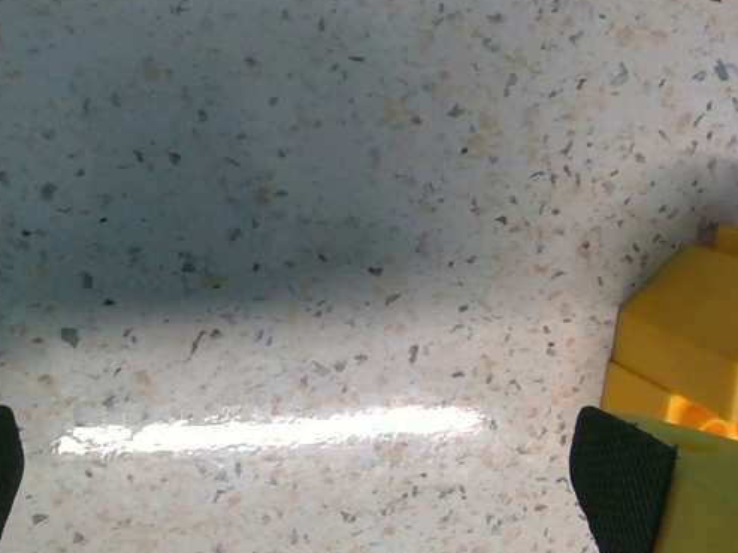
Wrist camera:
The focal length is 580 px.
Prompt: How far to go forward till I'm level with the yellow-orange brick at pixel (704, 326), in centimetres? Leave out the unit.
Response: 3.2

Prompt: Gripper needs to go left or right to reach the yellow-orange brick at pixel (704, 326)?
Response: right

